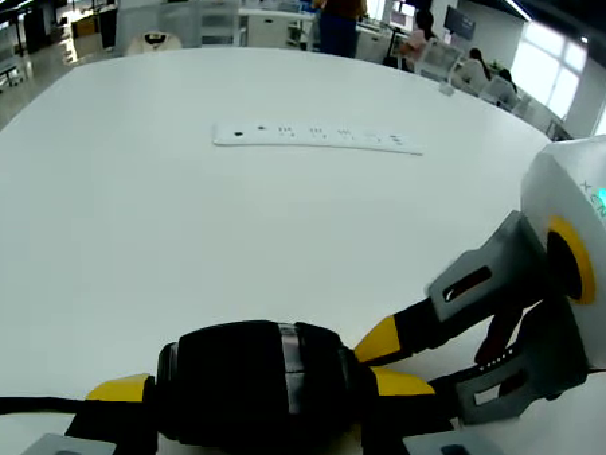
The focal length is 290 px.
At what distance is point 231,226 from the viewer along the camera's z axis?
0.224 meters

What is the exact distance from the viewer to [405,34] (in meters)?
2.595

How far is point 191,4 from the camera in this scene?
0.997 metres

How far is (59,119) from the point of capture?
1.037ft

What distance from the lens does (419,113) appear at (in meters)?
0.535

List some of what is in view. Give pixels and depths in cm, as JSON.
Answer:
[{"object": "black tape measure", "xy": [262, 397], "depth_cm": 7.1}]

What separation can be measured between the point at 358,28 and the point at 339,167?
3114 mm

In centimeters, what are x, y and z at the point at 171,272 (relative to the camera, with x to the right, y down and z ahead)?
(-9.2, 3.2, 18.4)

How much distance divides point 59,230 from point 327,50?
290.7 cm

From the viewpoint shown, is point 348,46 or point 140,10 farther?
point 348,46

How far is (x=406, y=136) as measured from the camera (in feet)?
1.386

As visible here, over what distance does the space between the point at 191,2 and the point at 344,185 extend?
1.384 metres

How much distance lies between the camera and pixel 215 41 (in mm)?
2134

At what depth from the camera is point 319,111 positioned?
42.1 centimetres

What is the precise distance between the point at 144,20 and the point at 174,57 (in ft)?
2.592

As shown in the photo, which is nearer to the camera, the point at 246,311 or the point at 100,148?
the point at 246,311

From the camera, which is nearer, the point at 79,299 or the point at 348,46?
the point at 79,299

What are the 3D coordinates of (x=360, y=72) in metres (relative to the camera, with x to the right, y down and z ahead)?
(0.171, -0.432, 0.703)
